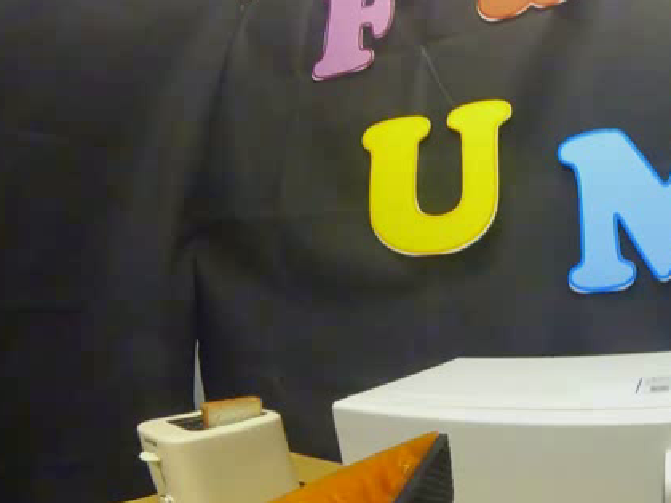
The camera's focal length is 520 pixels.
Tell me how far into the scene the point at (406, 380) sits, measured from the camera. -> Somewhere near 50.8 centimeters.
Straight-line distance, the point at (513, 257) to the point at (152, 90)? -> It's about 85.6 centimeters.
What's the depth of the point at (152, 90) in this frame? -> The camera is 105.6 centimeters from the point at (152, 90).
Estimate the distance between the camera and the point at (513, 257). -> It's roughly 74.3 centimeters from the lens.
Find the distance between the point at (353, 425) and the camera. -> Maybe 40.3 centimeters.
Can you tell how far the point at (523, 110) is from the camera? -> That's 78.3 centimeters.
